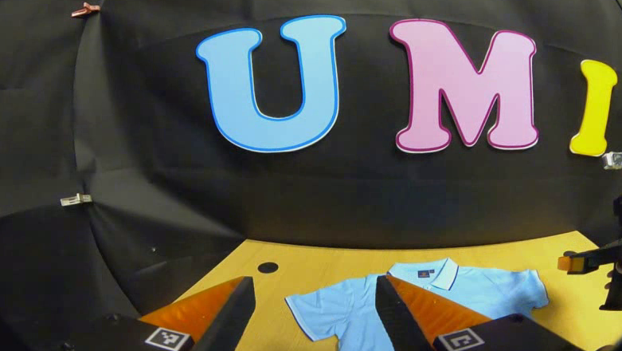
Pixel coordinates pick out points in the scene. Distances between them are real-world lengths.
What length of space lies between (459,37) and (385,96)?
22.3 centimetres

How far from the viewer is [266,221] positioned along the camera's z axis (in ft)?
2.134

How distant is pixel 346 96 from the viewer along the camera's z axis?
0.474 m

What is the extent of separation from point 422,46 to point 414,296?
19.12 inches

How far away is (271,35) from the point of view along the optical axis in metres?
0.448

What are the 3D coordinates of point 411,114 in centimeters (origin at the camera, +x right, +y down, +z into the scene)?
(19.8, -13.5, 46.1)

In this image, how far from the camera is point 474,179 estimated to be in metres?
0.485

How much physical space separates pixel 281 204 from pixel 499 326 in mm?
575

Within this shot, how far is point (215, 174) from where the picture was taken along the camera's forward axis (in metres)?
0.609

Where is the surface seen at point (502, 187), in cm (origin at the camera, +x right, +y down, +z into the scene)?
(44.6, 3.6, 47.5)

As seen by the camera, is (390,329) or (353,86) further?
(353,86)

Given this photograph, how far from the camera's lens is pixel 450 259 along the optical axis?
51.6cm

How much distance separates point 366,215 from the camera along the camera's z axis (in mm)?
585

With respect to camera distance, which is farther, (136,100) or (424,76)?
(136,100)

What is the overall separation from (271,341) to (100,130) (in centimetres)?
71.9

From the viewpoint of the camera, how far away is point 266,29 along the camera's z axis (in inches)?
17.47

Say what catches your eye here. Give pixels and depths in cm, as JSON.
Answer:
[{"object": "black cloth wall", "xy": [167, 152], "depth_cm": 60.7}]

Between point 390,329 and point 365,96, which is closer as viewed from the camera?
point 390,329
